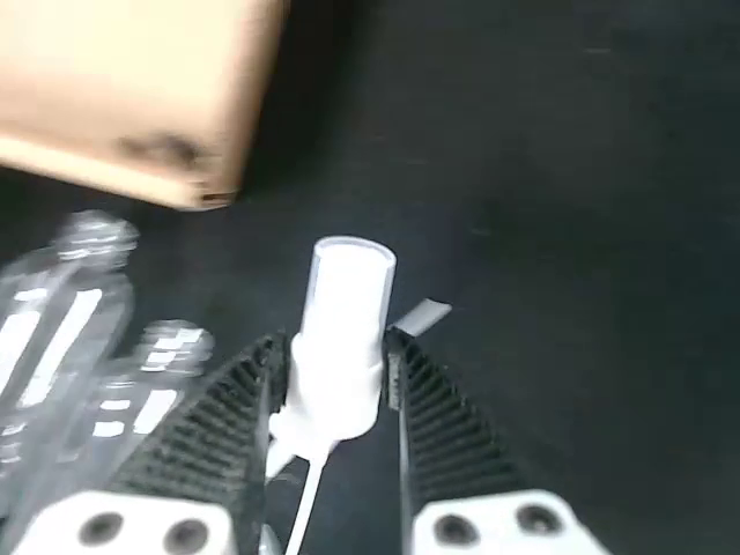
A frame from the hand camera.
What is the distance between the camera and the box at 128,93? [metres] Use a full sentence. The box at 128,93 appears at a camera distance of 0.190 m.
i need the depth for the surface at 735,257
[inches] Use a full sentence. The distance from the camera to the surface at 735,257 is 8.4 in.
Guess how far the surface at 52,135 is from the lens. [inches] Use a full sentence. The surface at 52,135 lies at roughly 7.5 in from the camera.
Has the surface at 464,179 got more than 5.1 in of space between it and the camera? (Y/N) Y
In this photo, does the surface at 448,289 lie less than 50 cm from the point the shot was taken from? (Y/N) Y
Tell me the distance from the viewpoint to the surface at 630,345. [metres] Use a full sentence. The distance from the camera to the surface at 630,345 is 0.218 m.
